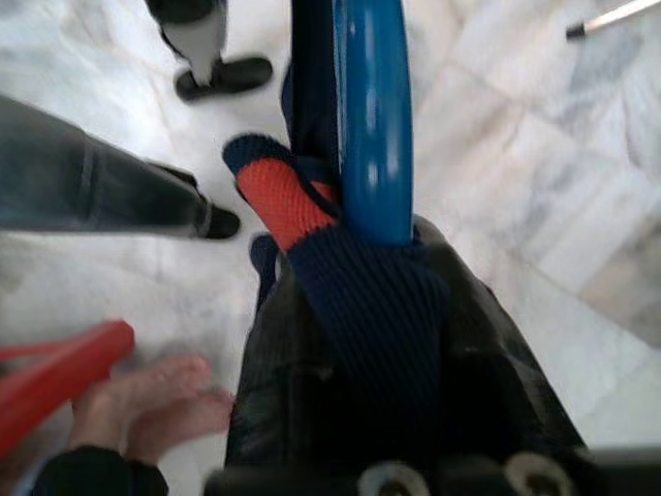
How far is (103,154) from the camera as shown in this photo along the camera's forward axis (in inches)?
12.12

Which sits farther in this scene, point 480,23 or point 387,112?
point 480,23

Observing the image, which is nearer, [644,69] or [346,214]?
[346,214]

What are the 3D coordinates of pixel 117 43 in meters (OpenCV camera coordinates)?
(-0.420, -0.389, 0.822)

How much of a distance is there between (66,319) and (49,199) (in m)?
0.686

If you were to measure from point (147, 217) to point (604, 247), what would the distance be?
0.940 metres

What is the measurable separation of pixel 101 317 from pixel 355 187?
0.908 meters

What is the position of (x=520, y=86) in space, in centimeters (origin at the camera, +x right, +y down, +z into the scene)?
(40.6, -32.9, 88.4)

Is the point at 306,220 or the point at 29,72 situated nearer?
the point at 306,220

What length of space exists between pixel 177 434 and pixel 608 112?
1.118 meters

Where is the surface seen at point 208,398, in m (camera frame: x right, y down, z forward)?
(-0.241, 0.313, 0.825)

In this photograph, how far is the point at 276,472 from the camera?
58mm

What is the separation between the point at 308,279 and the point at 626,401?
1155 mm

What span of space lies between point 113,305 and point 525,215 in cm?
87.7

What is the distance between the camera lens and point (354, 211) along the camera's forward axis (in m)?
0.065

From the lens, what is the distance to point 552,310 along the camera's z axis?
908 millimetres

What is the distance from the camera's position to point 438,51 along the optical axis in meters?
0.871

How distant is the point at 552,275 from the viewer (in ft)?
2.968

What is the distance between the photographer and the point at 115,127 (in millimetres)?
826

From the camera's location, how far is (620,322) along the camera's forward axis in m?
0.923

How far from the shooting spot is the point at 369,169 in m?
0.064
